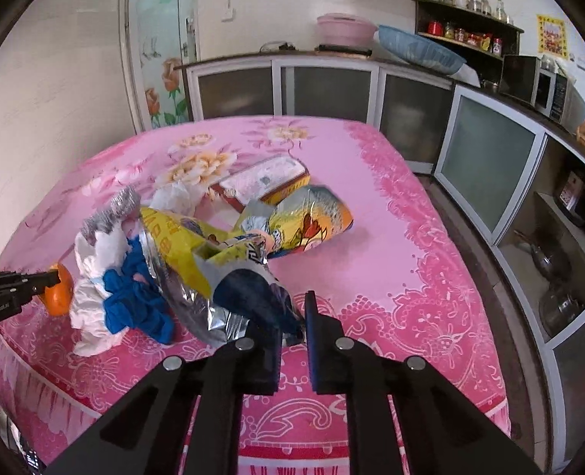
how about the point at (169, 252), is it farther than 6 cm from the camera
yes
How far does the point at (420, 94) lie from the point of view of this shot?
approximately 93.4 cm
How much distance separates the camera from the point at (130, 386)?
approximately 11.9 cm
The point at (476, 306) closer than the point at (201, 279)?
no
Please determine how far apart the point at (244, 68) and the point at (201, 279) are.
approximately 111.4 cm
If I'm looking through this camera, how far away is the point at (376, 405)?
approximately 4.9 cm
